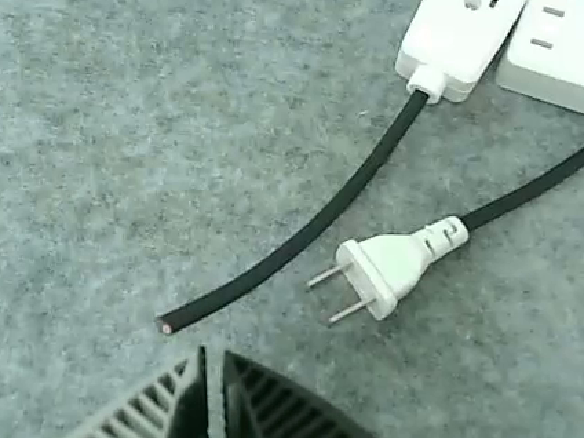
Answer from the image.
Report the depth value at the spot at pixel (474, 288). 19.5cm
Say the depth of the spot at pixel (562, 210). 21.0cm
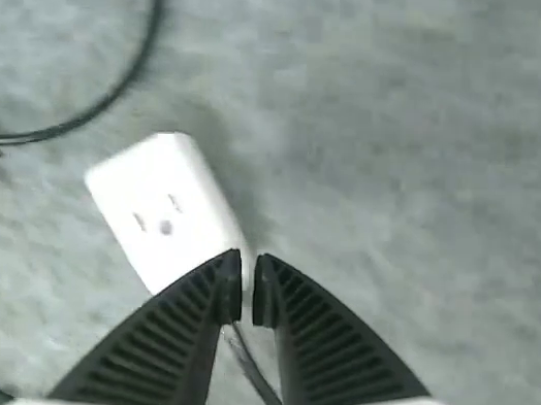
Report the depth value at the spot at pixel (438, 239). 15.1cm
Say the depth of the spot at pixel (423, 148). 14.8cm
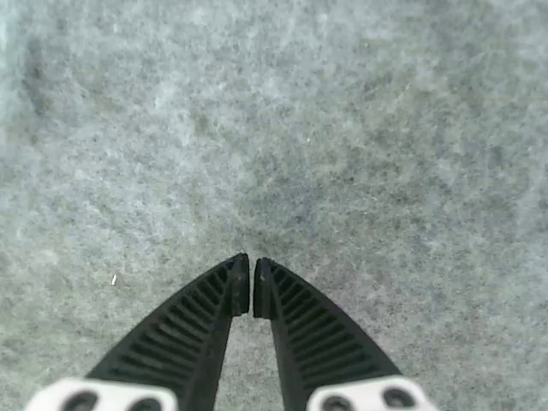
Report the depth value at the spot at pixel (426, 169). 12.6cm
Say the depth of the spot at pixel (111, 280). 13.3cm
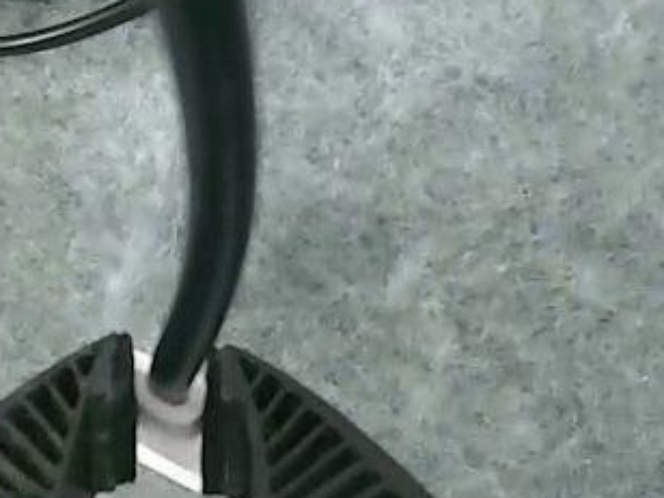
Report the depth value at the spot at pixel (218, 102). 8.0cm
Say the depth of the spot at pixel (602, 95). 18.5cm
